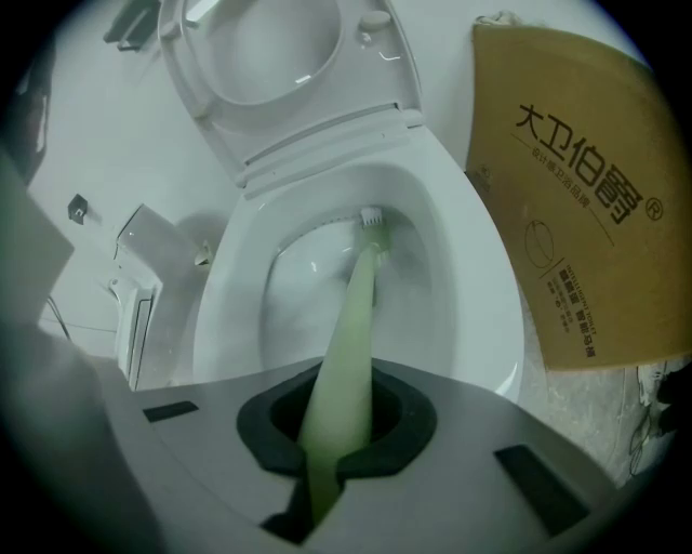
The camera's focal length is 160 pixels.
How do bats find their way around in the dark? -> Many bats make high-pitched calls and listen for the echoes.
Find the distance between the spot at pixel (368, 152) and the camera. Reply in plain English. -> It's 19.6 cm away.
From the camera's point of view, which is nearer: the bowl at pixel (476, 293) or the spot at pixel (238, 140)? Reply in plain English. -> The nearer one is the bowl at pixel (476, 293).
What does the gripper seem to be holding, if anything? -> A pale green brush handle
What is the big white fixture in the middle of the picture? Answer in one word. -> Toilet
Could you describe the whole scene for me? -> A wide-angle camera looks down at a white toilet with its lid up, and a pale green brush reaches into it. A brown cardboard piece with Chinese lettering is on the right, and a white bin-like container is on the left. The edges of the view are dark and rounded.
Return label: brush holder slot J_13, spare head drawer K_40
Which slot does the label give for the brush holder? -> Slot J_13
